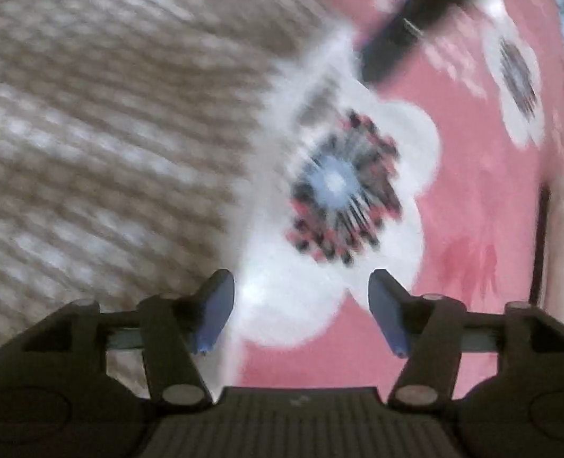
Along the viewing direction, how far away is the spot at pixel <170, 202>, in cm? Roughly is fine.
~19 centimetres.
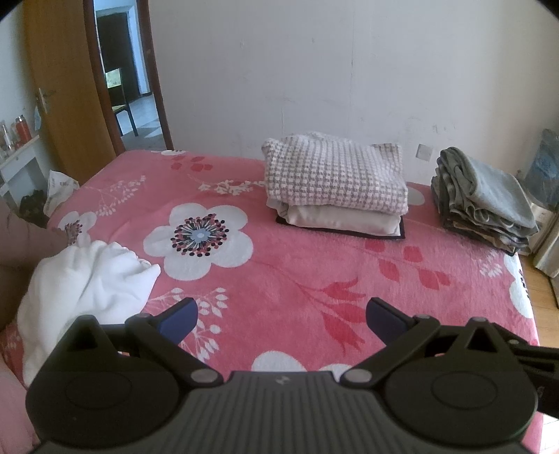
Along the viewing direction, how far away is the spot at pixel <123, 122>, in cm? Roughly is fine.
~249 centimetres.
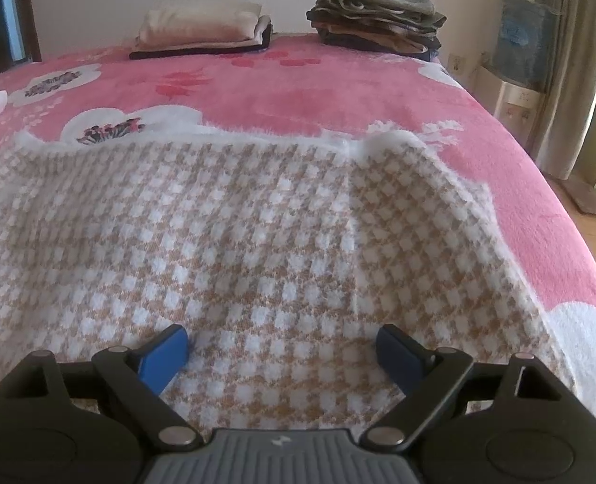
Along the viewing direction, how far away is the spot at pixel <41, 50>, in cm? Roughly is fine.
~144 centimetres.
